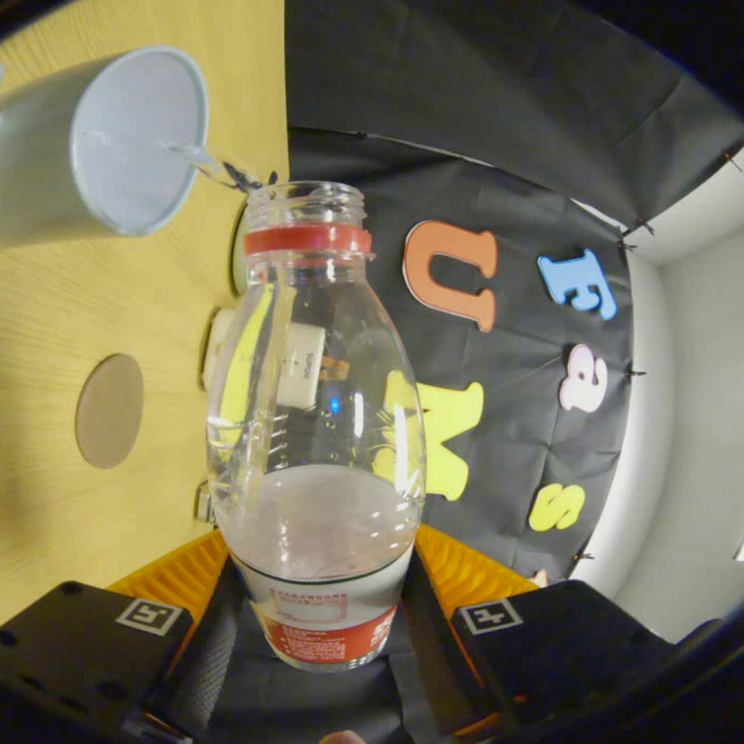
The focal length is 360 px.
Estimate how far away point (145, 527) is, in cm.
31.9
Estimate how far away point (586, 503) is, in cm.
101.3
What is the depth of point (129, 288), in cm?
23.5
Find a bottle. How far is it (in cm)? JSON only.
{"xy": [315, 432], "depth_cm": 8.4}
